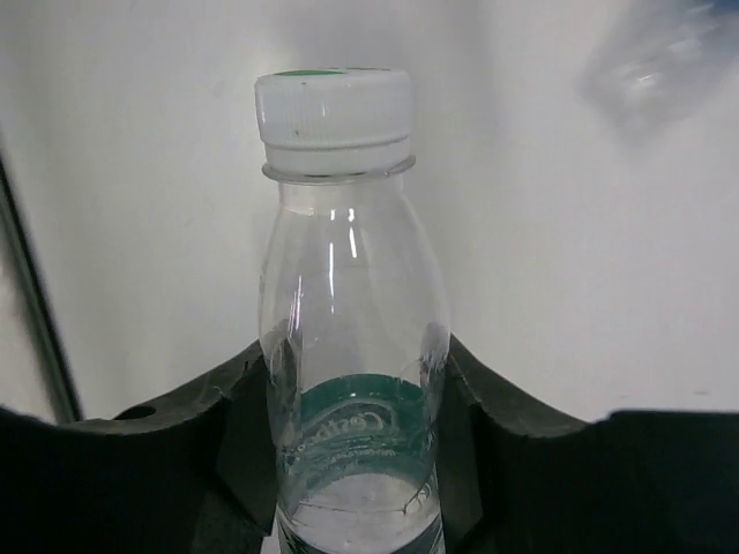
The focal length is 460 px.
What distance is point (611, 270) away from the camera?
309mm

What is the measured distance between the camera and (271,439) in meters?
0.113

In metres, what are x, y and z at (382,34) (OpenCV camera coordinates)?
(0.002, -0.141, 0.265)

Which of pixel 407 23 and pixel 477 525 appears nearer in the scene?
pixel 477 525

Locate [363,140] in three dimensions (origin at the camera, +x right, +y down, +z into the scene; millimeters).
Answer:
(-3, -28, 95)

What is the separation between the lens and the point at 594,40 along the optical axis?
11.50 inches

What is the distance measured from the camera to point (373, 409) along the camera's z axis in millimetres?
117

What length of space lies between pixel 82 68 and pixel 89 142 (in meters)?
0.038

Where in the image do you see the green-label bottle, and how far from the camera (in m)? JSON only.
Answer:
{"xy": [350, 346], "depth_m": 0.119}

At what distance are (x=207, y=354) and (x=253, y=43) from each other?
0.179m

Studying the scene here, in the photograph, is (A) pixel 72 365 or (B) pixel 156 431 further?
(A) pixel 72 365

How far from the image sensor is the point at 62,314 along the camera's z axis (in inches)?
9.64

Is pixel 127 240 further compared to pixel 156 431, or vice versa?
pixel 127 240

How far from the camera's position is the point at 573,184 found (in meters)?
0.298

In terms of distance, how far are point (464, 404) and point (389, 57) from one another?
24.0cm

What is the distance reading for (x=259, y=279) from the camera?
0.865ft

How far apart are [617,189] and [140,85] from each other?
0.985 ft

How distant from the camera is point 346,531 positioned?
115 mm
